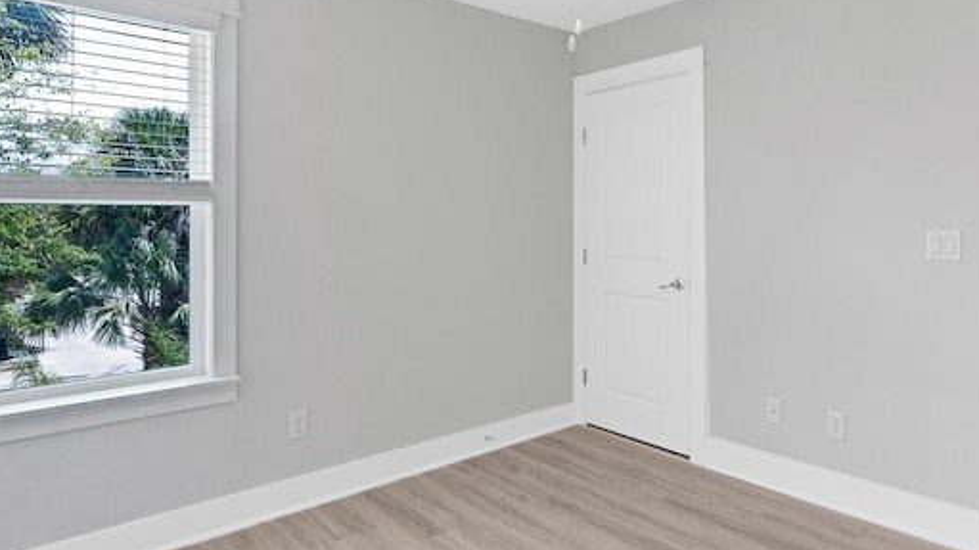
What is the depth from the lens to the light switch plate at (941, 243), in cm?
261.0
